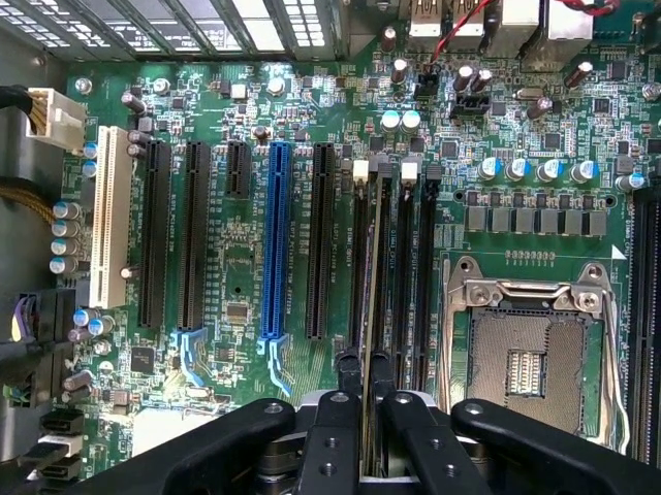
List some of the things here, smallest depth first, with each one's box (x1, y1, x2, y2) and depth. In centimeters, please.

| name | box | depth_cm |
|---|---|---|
| green computer motherboard | [68, 14, 661, 477] | 18.0 |
| black cable connector | [18, 441, 69, 469] | 18.7 |
| white power connector | [25, 88, 87, 152] | 18.8 |

